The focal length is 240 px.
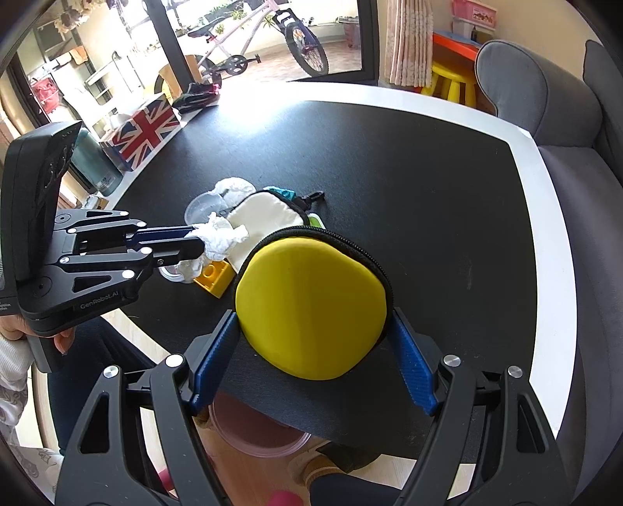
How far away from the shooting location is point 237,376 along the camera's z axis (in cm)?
17.7

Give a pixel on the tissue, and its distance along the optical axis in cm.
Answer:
[222,238], 17.8 cm

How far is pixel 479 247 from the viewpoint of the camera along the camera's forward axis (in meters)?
0.198

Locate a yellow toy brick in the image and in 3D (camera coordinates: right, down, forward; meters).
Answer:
[214,278], at (-0.088, 0.024, 0.206)

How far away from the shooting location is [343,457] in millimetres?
384

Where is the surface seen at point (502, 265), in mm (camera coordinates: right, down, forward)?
(193, 13, 185)

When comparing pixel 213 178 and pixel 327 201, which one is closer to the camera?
pixel 327 201

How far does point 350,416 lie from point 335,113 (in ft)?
1.317

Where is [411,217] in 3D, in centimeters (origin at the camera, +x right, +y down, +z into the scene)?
(10.2, -3.5, 22.7)

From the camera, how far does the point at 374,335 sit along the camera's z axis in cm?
9.9

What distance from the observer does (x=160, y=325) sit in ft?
0.685

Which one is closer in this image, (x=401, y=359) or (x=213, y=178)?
(x=401, y=359)

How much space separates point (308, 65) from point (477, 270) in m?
1.528

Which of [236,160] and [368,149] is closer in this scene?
[368,149]

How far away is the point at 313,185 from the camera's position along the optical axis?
0.874ft

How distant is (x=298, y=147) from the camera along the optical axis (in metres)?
0.307

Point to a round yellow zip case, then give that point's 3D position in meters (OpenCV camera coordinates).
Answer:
[312,304], at (0.000, 0.022, 0.099)

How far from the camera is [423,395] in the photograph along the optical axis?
0.065m

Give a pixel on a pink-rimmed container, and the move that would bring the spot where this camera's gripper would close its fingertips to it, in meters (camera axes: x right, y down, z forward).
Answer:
(257, 436), offset (-0.120, 0.373, 0.279)

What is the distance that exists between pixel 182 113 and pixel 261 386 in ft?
2.010

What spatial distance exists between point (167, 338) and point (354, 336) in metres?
0.201
